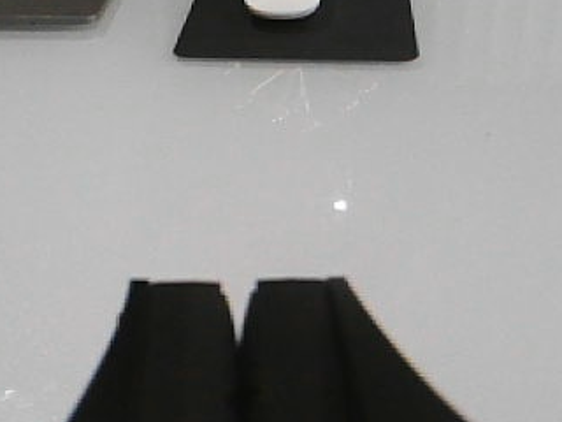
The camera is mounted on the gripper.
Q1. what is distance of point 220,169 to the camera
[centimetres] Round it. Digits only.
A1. 46

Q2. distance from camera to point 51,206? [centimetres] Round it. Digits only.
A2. 43

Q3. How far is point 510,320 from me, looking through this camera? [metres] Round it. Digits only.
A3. 0.37

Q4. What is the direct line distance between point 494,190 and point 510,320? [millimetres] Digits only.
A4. 93

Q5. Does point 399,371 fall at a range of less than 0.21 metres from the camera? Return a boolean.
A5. true

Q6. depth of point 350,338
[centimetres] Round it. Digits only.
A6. 10

